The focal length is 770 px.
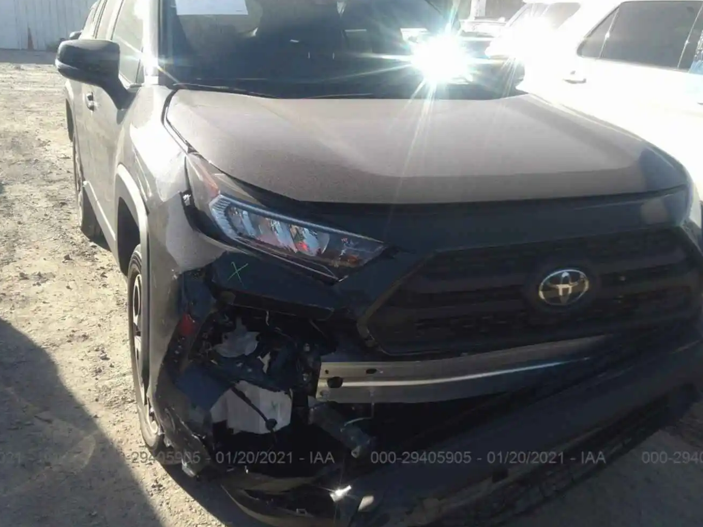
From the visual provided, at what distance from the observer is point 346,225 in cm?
203

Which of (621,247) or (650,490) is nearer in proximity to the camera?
(621,247)

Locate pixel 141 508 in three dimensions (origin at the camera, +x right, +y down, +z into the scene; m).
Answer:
(-0.73, 0.85, 2.67)

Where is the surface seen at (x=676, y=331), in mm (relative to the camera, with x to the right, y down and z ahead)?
(1039, 219, 2440)

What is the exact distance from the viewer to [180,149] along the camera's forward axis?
2.41 meters

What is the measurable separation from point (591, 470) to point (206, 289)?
4.25 feet

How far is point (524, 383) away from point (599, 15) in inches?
183

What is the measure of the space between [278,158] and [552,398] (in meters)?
1.04

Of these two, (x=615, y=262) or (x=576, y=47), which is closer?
(x=615, y=262)

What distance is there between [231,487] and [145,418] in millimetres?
675

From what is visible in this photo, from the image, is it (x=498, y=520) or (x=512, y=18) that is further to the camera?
(x=512, y=18)

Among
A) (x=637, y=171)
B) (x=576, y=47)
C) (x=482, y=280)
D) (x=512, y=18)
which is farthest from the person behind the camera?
(x=512, y=18)

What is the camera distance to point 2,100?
11.1 meters

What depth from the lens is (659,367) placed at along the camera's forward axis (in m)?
2.30

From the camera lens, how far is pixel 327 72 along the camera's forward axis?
3.43m

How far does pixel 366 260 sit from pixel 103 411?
175 cm

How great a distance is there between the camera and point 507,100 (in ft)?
10.7

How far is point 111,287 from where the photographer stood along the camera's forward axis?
449cm

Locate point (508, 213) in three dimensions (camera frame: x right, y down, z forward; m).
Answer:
(0.44, -0.14, 2.15)

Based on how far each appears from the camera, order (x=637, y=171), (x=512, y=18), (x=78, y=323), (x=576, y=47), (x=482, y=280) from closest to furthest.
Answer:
(x=482, y=280) < (x=637, y=171) < (x=78, y=323) < (x=576, y=47) < (x=512, y=18)

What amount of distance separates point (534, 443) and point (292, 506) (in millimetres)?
681

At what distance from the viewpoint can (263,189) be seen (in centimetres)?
209

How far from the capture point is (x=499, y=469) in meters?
2.02
